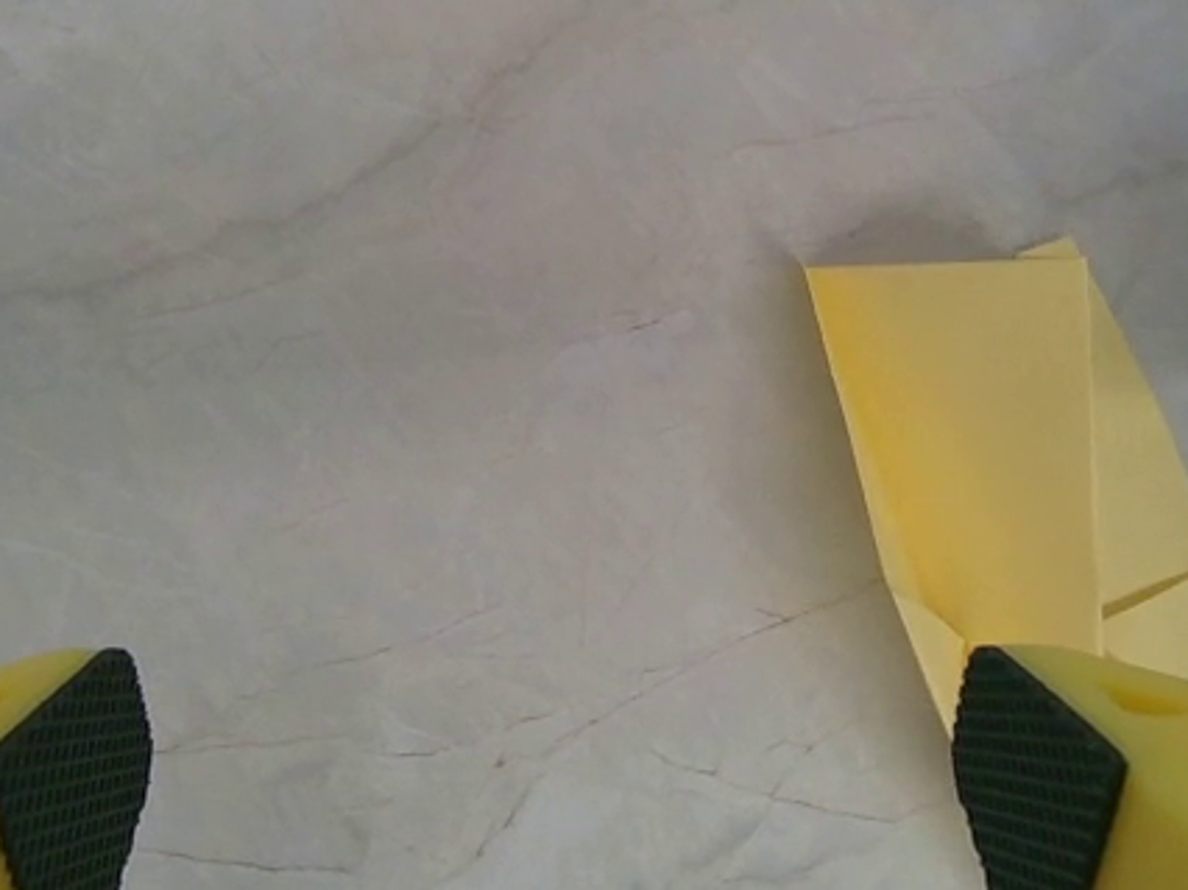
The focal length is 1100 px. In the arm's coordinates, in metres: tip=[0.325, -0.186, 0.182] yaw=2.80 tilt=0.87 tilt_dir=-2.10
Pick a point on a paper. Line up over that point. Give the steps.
Paper: pixel (1030, 495)
Going straight down, the gripper lands at: (383, 728)
Gap right in the image ≈ 0.158 m
Gap up in the image ≈ 0.054 m
Image right, in the arm's axes = (cos(yaw), sin(yaw)) = (cos(2.80), sin(2.80)) = (-0.942, 0.335)
Image up, in the arm's axes = (-sin(yaw), cos(yaw)) = (-0.335, -0.942)
Move = gap right · image right + gap up · image up = 0.158 · (-0.942, 0.335) + 0.054 · (-0.335, -0.942) = (-0.167, 0.002) m
New position = tip + move = (0.325, -0.186) + (-0.167, 0.002) = (0.158, -0.184) m
Distance to move = √((-0.167)² + 0.002²) = 0.167 m
Lined up before moving (within 0.02 m)? 0.167 ≥ 0.02, so no
